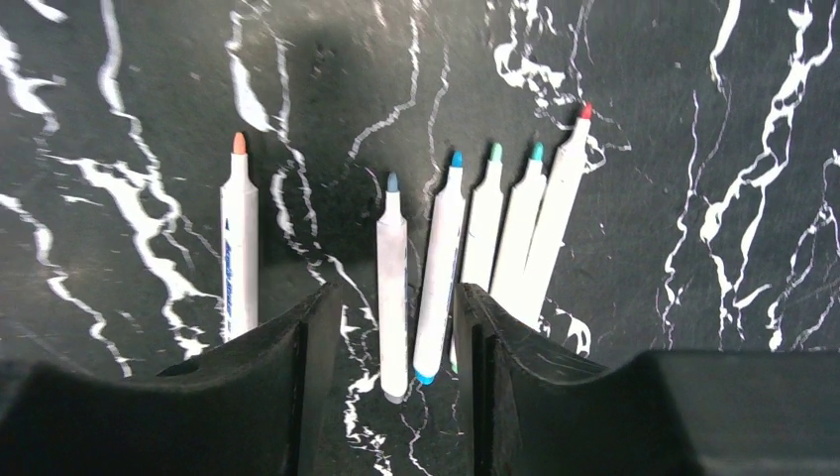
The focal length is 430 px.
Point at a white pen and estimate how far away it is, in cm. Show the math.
Position in the image: (237, 192)
Edges: (222, 237), (256, 236)
Size in pixels = √((256 − 222)² + (237 − 236)²) = 34 px
True size ≈ 1.3 cm
Distance = focal length × true size ÷ size in pixels = 430 × 1.3 ÷ 34 = 16.4 cm
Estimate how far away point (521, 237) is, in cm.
19.2
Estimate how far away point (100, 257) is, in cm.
16.4
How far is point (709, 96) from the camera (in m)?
0.19
